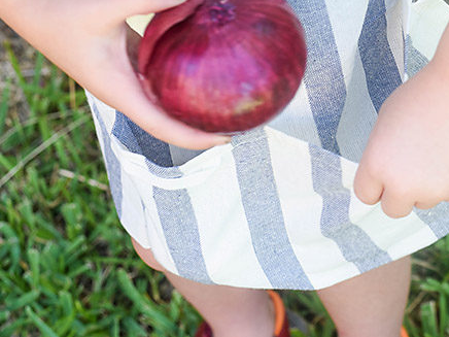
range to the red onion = 26 inches
